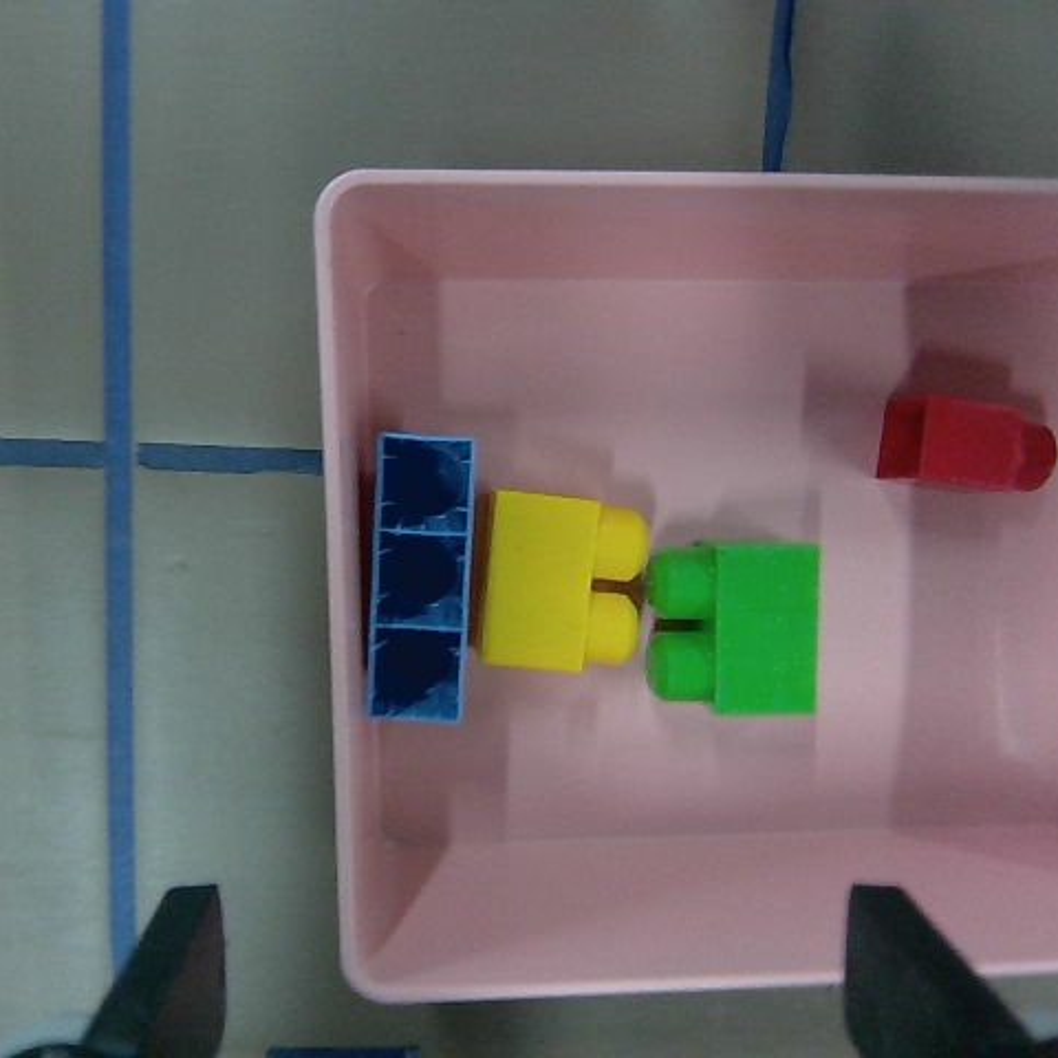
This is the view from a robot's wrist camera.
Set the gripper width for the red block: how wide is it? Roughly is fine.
A gripper closing on the red block needs an opening of about 3 centimetres.
